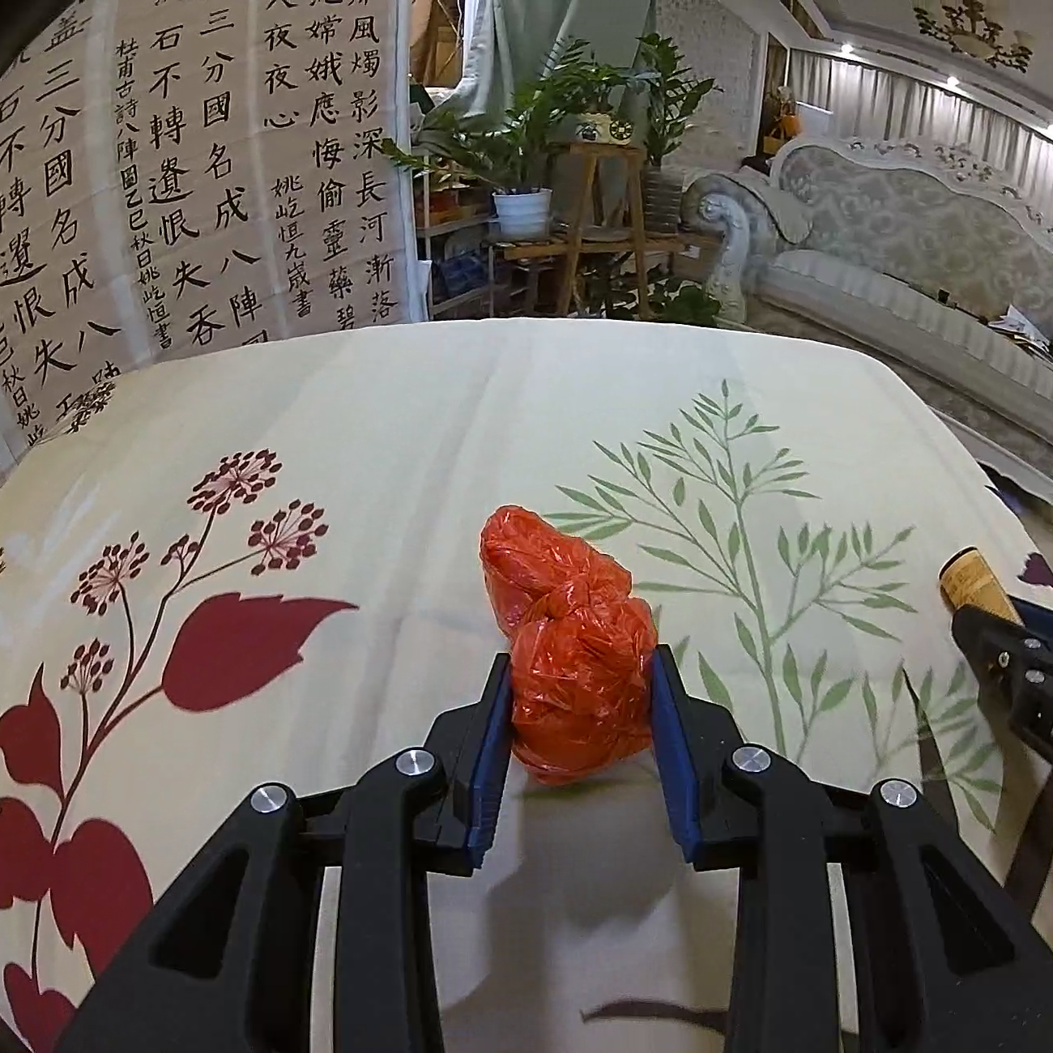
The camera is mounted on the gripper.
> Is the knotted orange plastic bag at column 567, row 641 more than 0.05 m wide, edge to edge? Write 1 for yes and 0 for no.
0
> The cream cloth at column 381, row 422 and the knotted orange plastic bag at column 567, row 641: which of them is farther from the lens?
The cream cloth.
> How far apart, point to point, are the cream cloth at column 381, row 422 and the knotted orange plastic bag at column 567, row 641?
~19.3 cm.
